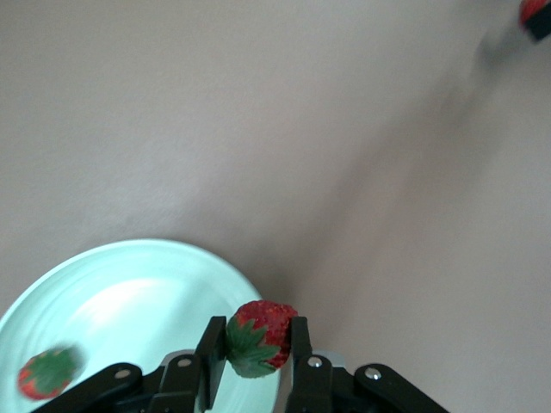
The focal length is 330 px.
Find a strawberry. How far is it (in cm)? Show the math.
Location: (259, 327)
Endpoints: (250, 377), (266, 300)
Size in pixels = sqrt((266 - 250)^2 + (377 - 300)^2) = 79 px
True size: about 3.5 cm
Depth = focal length * true size / size in pixels = 330 * 3.5 / 79 = 14.6 cm
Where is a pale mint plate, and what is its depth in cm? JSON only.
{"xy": [133, 301], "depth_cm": 25.2}
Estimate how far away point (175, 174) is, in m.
0.270
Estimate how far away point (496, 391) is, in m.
0.329
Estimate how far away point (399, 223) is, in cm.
31.6
